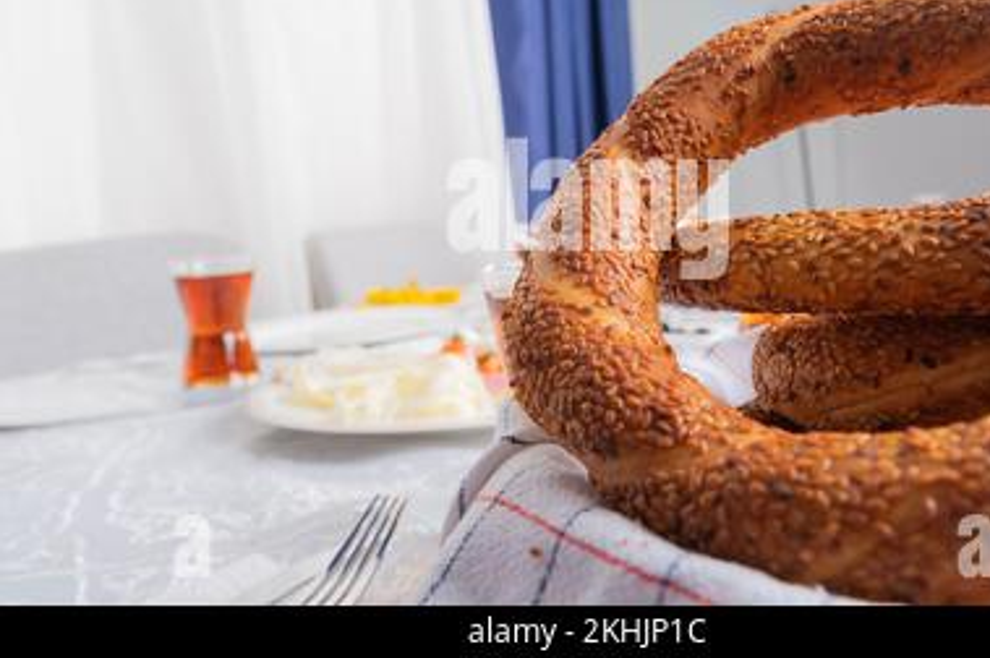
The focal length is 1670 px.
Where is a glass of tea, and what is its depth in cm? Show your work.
Location: (215, 319)
Edges: (212, 259), (220, 385)
Span in pixels = √((220 - 212)² + (385 - 259)²) = 126 px
True span ≈ 8.9 cm
Distance from the camera = focal length · true span / span in pixels = 1670 · 8.9 / 126 = 118.0 cm
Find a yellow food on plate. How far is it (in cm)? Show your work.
Location: (411, 296)
Edges: (364, 296), (461, 293)
Span in pixels = √((461 - 364)² + (296 - 293)²) = 97 px
True span ≈ 9.2 cm
Distance from the camera = focal length · true span / span in pixels = 1670 · 9.2 / 97 = 158.4 cm
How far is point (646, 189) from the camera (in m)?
0.752
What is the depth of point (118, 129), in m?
2.194
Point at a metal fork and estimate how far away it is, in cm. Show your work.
Location: (351, 560)
Edges: (309, 604), (406, 500)
Span in pixels = √((406 - 309)² + (604 - 500)²) = 142 px
True span ≈ 6.6 cm
Distance from the camera = focal length · true span / span in pixels = 1670 · 6.6 / 142 = 77.6 cm
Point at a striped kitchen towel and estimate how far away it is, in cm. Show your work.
Location: (573, 539)
Edges: (453, 513), (839, 601)
Span in pixels = √((839 - 453)² + (601 - 513)²) = 396 px
True span ≈ 15.7 cm
Distance from the camera = focal length · true span / span in pixels = 1670 · 15.7 / 396 = 66.2 cm
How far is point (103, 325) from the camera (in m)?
1.691
